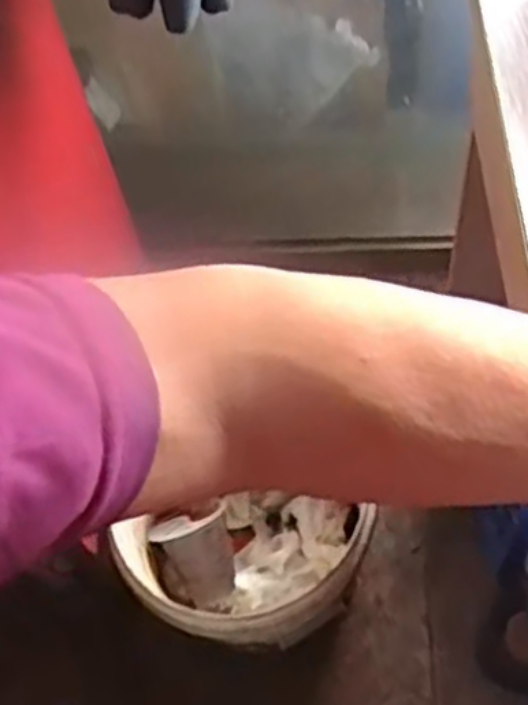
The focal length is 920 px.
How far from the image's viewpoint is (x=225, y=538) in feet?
3.559

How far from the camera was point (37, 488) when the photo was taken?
265 millimetres

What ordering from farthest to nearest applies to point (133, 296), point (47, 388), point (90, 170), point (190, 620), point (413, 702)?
1. point (90, 170)
2. point (413, 702)
3. point (190, 620)
4. point (133, 296)
5. point (47, 388)

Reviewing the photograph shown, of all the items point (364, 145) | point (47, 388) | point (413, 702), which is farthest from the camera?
point (364, 145)

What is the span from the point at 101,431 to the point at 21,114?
36.17 inches

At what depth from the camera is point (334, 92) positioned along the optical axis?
129.7 cm

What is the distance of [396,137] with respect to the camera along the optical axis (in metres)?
1.351

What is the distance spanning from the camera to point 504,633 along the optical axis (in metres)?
0.766

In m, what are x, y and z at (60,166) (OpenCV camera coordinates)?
(-0.259, -0.242, 1.200)

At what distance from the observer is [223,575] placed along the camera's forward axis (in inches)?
43.15

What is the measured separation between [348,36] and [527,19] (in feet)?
2.494

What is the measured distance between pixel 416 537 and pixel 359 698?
0.198 m

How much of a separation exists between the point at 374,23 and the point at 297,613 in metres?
0.766

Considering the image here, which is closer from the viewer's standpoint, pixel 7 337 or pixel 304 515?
pixel 7 337

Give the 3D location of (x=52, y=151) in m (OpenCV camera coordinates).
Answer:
(-0.264, -0.256, 1.175)

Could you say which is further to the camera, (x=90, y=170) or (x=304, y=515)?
(x=90, y=170)

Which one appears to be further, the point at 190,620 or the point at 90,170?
the point at 90,170

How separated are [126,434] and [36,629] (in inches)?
43.12

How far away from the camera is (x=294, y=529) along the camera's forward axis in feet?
3.616

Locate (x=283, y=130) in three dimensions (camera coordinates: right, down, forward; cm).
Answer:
(3.0, -33.4, 136.1)

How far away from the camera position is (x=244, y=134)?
1367 millimetres

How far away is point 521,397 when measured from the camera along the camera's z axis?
0.328 metres

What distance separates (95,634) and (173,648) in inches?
4.12
